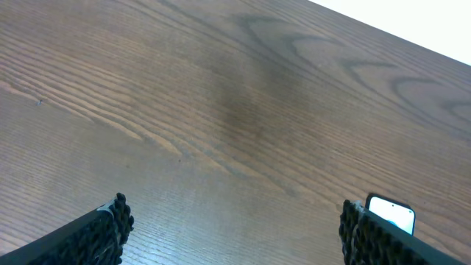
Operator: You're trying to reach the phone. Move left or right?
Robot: Right!
